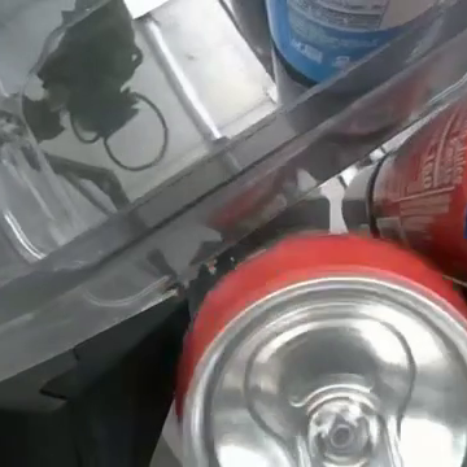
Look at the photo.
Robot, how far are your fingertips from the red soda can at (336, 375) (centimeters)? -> ~3.9 cm
